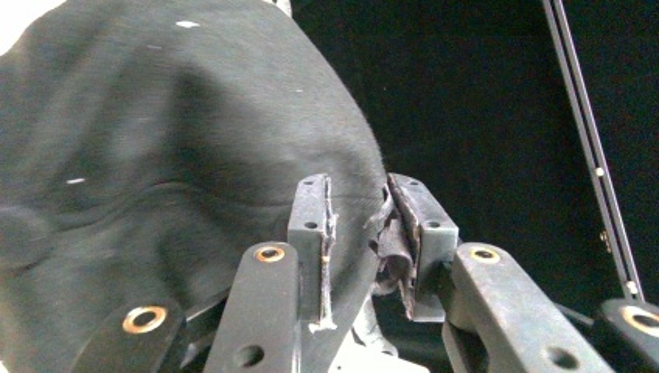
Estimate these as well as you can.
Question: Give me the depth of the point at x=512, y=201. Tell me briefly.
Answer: From where the picture was taken, the point at x=512, y=201 is about 112 cm away.

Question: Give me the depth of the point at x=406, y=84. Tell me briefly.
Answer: From where the picture was taken, the point at x=406, y=84 is about 127 cm away.

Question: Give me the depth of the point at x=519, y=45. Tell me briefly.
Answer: From where the picture was taken, the point at x=519, y=45 is about 103 cm away.

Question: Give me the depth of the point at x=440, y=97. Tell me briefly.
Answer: From where the picture was taken, the point at x=440, y=97 is about 120 cm away.

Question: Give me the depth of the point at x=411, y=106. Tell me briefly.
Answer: From where the picture was taken, the point at x=411, y=106 is about 128 cm away.

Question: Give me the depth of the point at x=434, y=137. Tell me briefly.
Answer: From where the picture was taken, the point at x=434, y=137 is about 124 cm away.

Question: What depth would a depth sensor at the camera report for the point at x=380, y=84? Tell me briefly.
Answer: In this image, the depth of the point at x=380, y=84 is roughly 134 cm.

